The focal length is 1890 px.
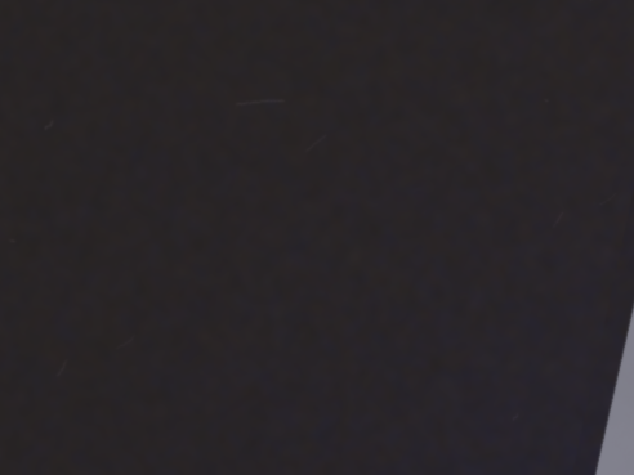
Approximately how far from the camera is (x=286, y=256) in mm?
393

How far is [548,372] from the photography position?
463mm

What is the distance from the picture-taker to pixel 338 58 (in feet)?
1.206

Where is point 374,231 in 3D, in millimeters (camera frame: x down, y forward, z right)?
(-1, 402, 12)

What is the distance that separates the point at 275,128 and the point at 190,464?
87 mm

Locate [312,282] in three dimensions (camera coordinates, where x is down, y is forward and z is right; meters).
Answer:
(0.010, 0.402, -0.001)

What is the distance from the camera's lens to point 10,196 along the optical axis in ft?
1.141

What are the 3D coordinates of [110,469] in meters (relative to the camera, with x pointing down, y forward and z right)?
(0.049, 0.405, -0.044)

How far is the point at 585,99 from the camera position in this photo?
16.16 inches

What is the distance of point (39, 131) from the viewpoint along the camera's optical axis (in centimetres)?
34.2

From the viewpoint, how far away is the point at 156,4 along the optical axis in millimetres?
338

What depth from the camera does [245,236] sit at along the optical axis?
384 mm

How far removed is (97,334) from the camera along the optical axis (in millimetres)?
379
